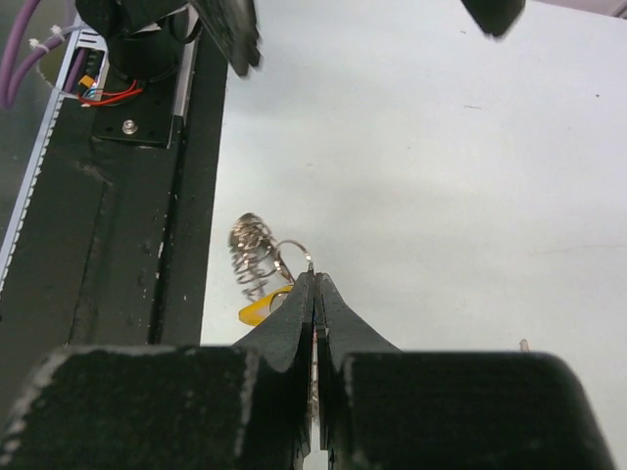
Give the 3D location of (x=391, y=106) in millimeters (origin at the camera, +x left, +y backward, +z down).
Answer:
(-90, -471, -162)

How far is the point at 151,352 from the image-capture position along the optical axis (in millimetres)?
35

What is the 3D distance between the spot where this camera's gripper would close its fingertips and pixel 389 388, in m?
0.118

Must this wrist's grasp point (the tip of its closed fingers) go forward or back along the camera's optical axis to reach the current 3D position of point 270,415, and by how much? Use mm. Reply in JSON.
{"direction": "back", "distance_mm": 101}

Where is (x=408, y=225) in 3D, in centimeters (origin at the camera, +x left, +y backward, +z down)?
(-9.7, -41.2, -1.3)

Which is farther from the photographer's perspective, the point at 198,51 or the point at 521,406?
the point at 198,51

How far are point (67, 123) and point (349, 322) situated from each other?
40.5 centimetres

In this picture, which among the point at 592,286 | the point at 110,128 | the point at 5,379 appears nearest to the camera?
the point at 5,379

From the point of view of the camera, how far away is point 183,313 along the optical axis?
337mm

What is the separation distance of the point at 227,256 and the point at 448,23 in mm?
466

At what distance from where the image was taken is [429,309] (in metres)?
0.379

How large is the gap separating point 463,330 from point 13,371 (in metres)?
0.391

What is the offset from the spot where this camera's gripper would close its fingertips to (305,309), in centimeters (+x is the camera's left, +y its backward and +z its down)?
(0.2, 4.5, 0.3)

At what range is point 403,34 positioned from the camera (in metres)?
0.522

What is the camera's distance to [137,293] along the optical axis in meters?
0.332

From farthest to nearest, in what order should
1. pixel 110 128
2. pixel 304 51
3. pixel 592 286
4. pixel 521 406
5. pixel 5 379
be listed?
pixel 304 51
pixel 592 286
pixel 110 128
pixel 5 379
pixel 521 406

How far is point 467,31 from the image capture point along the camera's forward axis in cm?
55.1

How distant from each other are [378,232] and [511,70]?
0.342 m

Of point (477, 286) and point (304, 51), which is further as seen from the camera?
point (304, 51)

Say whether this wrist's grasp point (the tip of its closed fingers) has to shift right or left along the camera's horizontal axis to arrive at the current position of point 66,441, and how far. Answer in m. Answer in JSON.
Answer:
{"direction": "left", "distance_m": 0.019}

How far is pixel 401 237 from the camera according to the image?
0.405 meters

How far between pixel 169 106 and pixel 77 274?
19.3 cm

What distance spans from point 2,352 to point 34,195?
0.138 metres

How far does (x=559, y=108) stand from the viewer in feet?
1.729

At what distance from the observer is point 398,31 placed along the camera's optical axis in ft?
1.714

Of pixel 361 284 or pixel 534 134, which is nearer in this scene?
pixel 361 284

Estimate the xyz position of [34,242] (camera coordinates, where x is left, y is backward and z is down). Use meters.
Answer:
(0.248, -0.331, 0.004)
